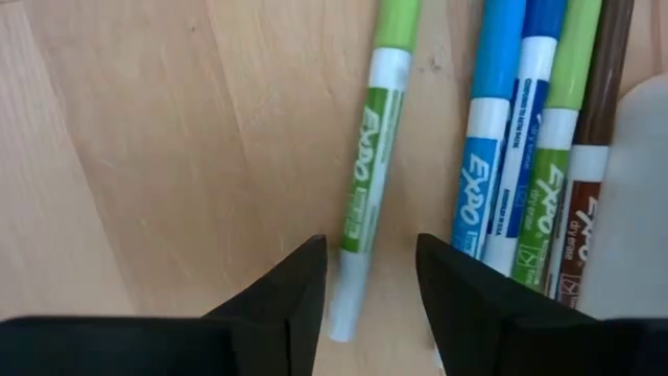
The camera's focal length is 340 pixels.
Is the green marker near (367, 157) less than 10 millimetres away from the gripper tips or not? No.
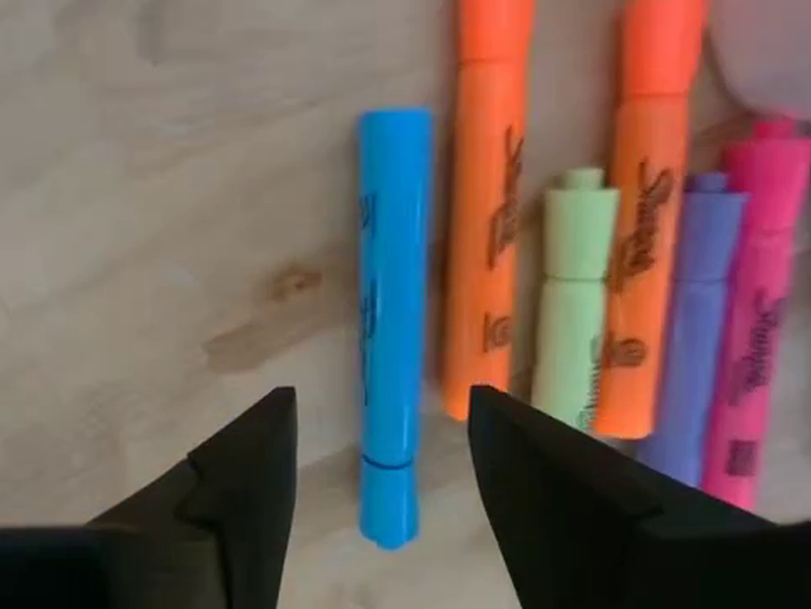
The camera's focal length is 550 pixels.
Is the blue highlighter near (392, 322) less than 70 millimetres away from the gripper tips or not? Yes.
